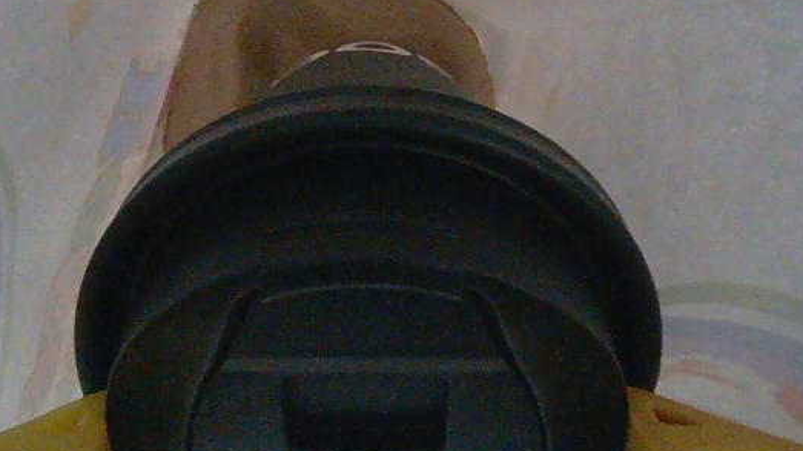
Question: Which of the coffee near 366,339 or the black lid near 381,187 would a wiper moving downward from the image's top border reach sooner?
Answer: The black lid.

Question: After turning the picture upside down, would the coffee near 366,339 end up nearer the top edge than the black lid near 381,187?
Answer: Yes.

